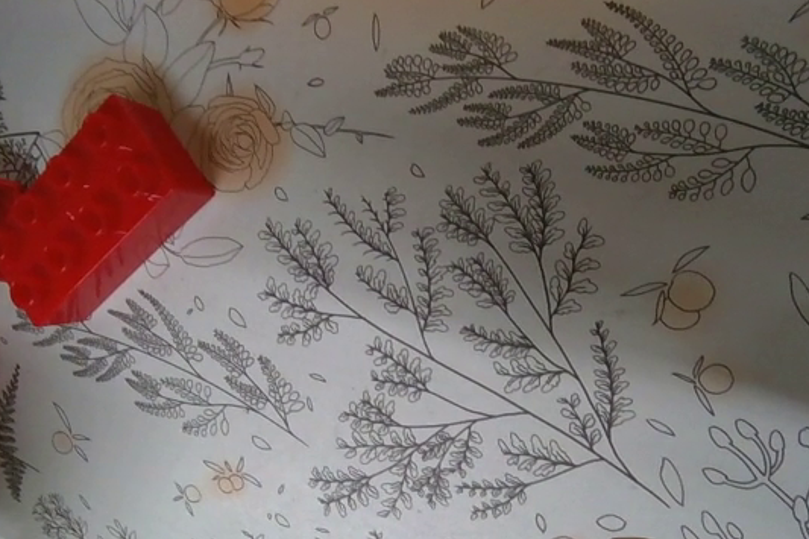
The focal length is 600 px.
From where the picture was taken, the small red lego at pixel (x=123, y=184) is about 15.0 cm away.
